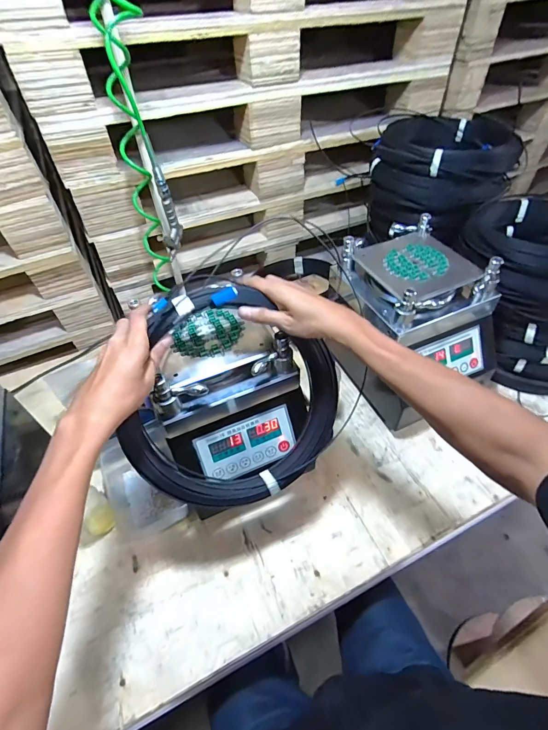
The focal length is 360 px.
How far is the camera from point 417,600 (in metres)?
1.19

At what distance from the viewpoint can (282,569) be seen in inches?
22.68

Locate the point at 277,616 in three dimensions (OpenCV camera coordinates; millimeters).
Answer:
(6, 376, 536)

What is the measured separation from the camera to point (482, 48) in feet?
3.12

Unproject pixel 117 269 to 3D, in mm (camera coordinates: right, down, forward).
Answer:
(-409, -248, 934)

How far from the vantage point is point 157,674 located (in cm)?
49.7

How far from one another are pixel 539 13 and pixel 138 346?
62.81 inches

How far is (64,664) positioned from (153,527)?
0.20 metres

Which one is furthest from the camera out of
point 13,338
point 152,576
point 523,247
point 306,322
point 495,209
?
point 13,338

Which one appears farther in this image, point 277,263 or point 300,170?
point 277,263

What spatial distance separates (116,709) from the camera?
474mm

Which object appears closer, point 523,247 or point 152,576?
point 152,576

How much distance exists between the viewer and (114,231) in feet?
2.84

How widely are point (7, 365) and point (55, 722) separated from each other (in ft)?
2.68

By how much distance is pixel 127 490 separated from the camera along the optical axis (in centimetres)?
64.3

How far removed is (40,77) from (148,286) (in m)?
0.47

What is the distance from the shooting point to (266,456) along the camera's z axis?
573mm

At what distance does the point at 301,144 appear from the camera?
0.92m

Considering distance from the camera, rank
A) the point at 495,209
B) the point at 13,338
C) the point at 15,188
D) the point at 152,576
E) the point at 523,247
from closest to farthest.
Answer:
1. the point at 152,576
2. the point at 523,247
3. the point at 15,188
4. the point at 495,209
5. the point at 13,338

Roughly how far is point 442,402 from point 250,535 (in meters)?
0.40

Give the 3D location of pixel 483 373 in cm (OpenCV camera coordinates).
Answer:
(42.1, 1.8, 71.9)

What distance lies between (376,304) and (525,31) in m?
1.26

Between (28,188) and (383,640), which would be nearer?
(383,640)
